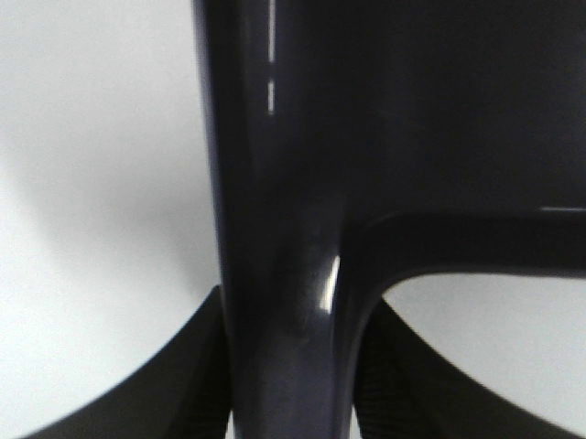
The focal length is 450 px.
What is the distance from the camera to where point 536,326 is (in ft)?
0.438

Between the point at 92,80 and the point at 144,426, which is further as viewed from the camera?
the point at 92,80

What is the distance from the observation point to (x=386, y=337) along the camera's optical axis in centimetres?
9.0

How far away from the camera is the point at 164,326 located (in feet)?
0.485

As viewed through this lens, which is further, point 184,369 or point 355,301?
point 355,301

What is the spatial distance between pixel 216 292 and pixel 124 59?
0.198 ft

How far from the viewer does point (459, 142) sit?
0.364 ft

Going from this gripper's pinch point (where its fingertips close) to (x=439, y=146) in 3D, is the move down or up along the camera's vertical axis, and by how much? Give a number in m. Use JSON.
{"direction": "up", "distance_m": 0.045}

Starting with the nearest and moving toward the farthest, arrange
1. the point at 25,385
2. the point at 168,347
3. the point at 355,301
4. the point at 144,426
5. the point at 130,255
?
the point at 144,426 < the point at 168,347 < the point at 355,301 < the point at 130,255 < the point at 25,385

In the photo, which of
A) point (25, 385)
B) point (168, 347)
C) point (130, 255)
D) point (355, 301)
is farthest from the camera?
point (25, 385)

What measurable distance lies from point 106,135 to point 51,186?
25 mm

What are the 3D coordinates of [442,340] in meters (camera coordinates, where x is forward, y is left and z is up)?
(0.140, -0.046, -0.043)

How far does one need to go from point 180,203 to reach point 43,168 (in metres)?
0.039

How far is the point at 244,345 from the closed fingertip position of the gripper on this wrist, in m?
0.017

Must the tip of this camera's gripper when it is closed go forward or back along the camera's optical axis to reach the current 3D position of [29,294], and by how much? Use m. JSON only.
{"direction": "forward", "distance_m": 0.027}

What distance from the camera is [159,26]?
105mm

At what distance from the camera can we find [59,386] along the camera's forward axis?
16.8 centimetres

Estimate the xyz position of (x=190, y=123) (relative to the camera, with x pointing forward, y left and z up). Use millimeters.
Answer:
(115, 26, 19)

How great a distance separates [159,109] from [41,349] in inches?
4.04

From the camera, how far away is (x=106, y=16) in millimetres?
105

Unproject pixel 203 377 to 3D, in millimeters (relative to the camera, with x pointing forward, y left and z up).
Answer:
(81, 16, -32)

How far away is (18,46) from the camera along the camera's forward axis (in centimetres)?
11.0

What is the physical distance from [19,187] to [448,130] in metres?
0.118

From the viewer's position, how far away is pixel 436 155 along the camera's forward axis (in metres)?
0.112

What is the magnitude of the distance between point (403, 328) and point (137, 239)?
80mm

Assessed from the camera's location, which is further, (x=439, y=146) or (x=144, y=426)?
(x=439, y=146)

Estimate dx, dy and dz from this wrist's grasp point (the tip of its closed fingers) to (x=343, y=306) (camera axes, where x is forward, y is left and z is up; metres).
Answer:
(0.003, -0.014, 0.002)
